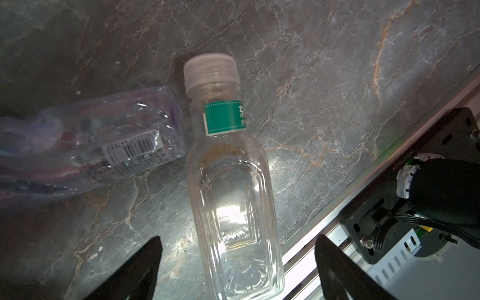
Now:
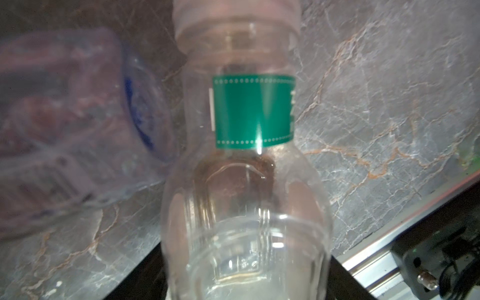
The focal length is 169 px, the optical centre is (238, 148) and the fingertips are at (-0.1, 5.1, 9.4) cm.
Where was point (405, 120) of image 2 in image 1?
[326, 128]
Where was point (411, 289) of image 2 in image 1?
[361, 254]
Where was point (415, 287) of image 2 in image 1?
[362, 252]
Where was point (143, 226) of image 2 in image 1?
[163, 202]
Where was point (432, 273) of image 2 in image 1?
[369, 236]
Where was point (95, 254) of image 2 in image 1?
[129, 223]
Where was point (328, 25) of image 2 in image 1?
[271, 78]
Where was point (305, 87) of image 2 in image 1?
[262, 110]
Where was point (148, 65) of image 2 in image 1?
[174, 101]
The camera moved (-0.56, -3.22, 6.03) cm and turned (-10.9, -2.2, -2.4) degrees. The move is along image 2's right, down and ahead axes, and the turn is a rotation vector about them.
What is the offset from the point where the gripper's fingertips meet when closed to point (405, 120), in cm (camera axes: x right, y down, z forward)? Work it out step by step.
Same point in image 1: (326, 128)
Lens distortion: small
With the camera's turn undone = (326, 128) rotated by (10.9, 2.2, 2.4) degrees = (340, 98)
Parallax in x = 340 - 405 = -65 px
Pixels from centre = 340 - 238 = 102 px
Depth = (focal length × move right - pixels from centre × move ahead) / parallax = (169 × (-0.56) - 102 × 6.03) / (-65) = (-94.64 - 615.06) / (-65) = -709.7 / (-65) = 10.9 cm
Right of the camera ≈ 10.9 cm
Down from the camera ≈ -1.7 cm
Offset = (right, down, depth) - fingertips = (10.9, -1.7, 10.9) - (-0.1, 5.1, 9.4) = (11.0, -6.8, 1.5) cm
Between the fingers? no
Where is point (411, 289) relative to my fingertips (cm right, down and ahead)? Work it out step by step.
Same point in image 1: (361, 254)
Lens distortion: small
With the camera's turn undone = (361, 254) rotated by (10.9, 2.2, 2.4) degrees = (355, 220)
Parallax in y = 220 - 289 = -69 px
Pixels from centre = 220 - 148 = 72 px
Depth = (focal length × move down - pixels from centre × move ahead) / parallax = (169 × (-3.22) - 72 × 6.03) / (-69) = (-544.18 - 434.16) / (-69) = -978.34 / (-69) = 14.2 cm
Right of the camera ≈ 14.7 cm
Down from the camera ≈ 11.1 cm
Offset = (right, down, depth) - fingertips = (14.7, 11.1, 14.2) - (-0.1, 5.1, 9.4) = (14.8, 6.0, 4.8) cm
Between the fingers? no
